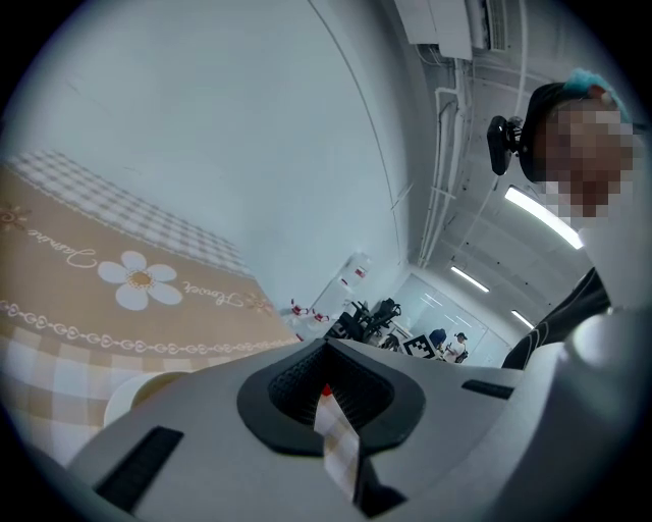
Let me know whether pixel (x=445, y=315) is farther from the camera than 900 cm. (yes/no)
No
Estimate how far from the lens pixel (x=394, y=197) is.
Approximately 189.1 cm
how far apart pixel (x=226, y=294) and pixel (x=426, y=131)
Approximately 285.5 cm
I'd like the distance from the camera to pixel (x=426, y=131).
Approximately 155.9 cm
